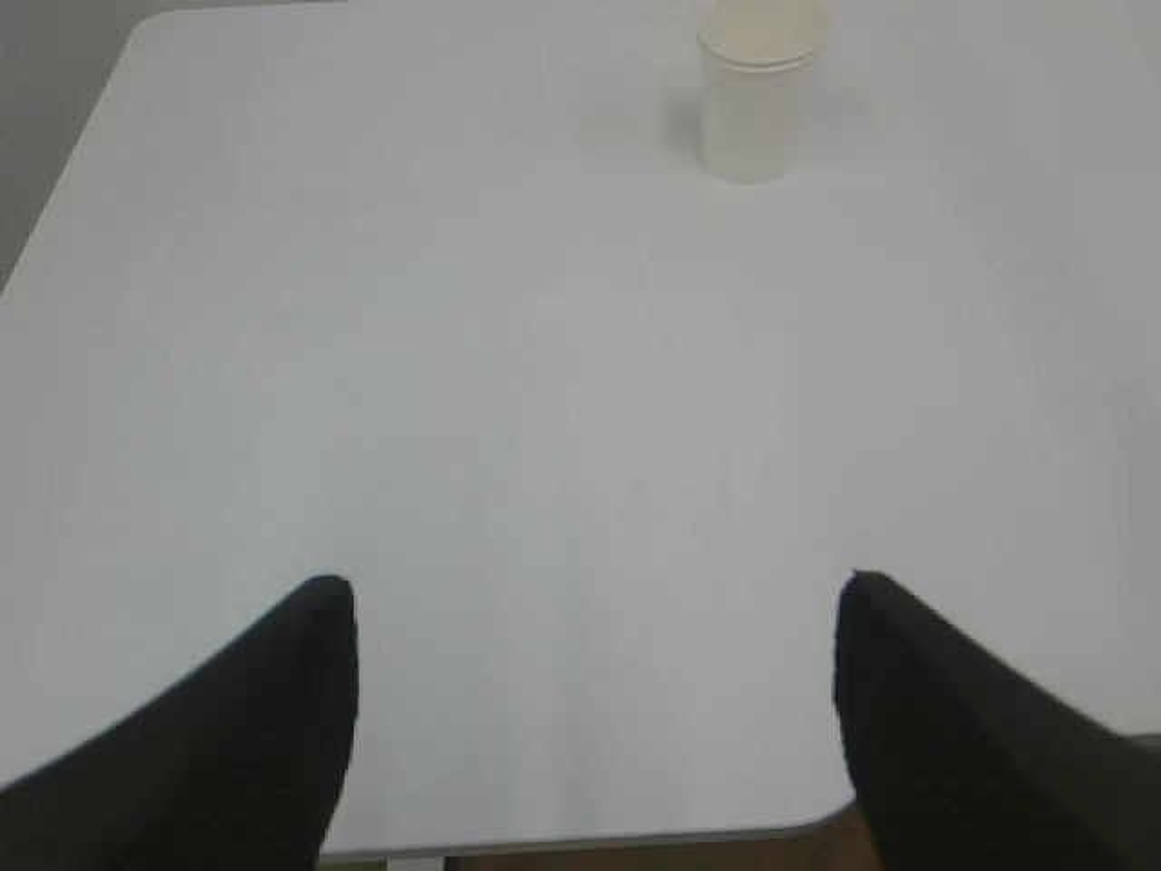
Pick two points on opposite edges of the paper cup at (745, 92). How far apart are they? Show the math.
Real span ≈ 5.8 cm
Edges: (702, 92), (809, 92)
Span in the image = 809 - 702 = 107 px
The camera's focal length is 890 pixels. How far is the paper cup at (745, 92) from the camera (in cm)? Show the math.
Depth = focal length × real span / span in the image = 890 × 5.8 / 107 = 48.2 cm
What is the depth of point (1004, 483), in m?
0.394
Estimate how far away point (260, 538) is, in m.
0.391
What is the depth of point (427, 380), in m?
0.444
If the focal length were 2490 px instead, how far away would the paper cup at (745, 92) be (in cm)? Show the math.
Depth = focal length × real span / span in the image = 2490 × 5.8 / 107 = 135.0 cm
